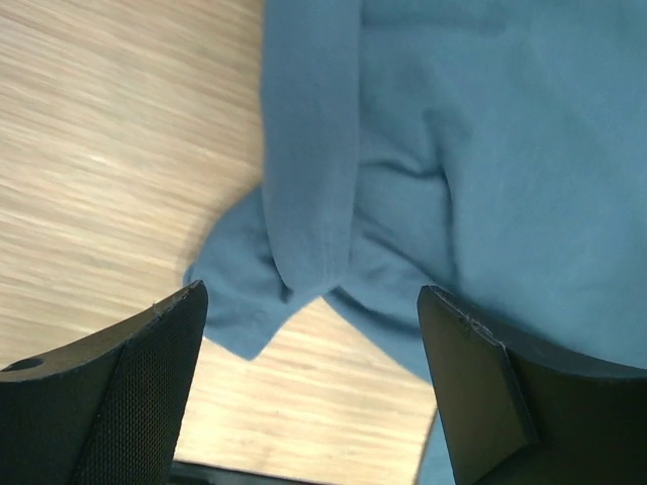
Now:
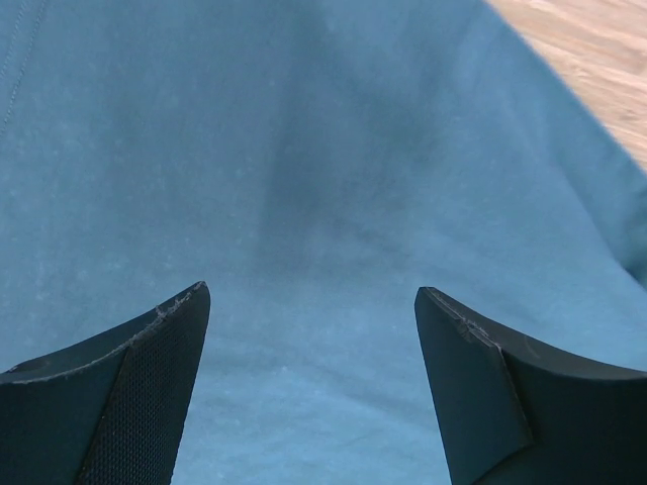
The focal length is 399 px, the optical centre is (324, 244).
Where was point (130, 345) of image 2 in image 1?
on the gripper
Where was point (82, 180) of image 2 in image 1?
out of view
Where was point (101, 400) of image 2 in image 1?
on the gripper
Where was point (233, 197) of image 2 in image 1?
out of view
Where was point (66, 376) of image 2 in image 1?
on the gripper
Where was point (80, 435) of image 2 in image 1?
on the gripper
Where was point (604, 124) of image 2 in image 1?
out of view
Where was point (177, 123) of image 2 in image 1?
out of view
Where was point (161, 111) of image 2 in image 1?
out of view
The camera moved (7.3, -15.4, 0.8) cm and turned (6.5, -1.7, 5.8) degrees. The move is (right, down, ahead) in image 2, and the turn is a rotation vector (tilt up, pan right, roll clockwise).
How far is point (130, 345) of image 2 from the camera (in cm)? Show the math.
Match in image 1: it moves with the camera, so can't triangulate
Depth by eye ≈ 8.8 cm
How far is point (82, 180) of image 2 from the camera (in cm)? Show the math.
Match in image 1: out of view, so can't triangulate
Depth by eye ≈ 18.3 cm
